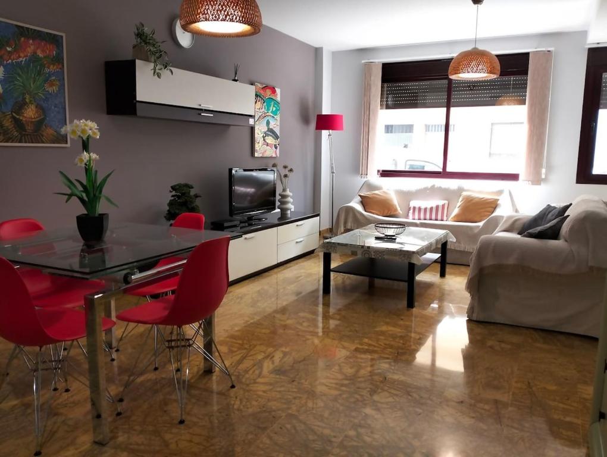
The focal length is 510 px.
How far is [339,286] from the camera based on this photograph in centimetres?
482

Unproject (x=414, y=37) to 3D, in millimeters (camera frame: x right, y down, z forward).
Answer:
(1410, -2422, 6465)

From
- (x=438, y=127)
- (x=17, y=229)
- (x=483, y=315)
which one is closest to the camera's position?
(x=17, y=229)

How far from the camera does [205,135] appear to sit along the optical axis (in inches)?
202

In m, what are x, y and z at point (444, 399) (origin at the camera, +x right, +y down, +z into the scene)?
(0.73, 0.89, 2.65)

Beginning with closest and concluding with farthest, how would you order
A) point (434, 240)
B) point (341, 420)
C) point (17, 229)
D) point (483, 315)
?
point (341, 420) → point (17, 229) → point (483, 315) → point (434, 240)

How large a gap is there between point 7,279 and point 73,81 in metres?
2.20

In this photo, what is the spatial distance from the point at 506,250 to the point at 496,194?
272 cm

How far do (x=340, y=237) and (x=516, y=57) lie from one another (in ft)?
12.1

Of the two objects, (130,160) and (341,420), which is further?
(130,160)

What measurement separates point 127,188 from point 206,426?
2492mm

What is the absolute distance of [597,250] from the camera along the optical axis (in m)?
3.44

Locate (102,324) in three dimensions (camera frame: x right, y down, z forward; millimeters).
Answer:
(-909, 434, 2297)

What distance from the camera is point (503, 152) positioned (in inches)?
263

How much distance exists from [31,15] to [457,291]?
404 cm

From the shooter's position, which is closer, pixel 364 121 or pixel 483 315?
pixel 483 315

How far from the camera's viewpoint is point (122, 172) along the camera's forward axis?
420cm

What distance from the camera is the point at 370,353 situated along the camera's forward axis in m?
3.25

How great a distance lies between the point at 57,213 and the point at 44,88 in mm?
879

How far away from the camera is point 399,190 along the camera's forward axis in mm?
6750

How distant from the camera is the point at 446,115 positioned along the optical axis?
22.9 feet

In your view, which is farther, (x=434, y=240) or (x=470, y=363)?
(x=434, y=240)

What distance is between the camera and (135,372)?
9.61ft
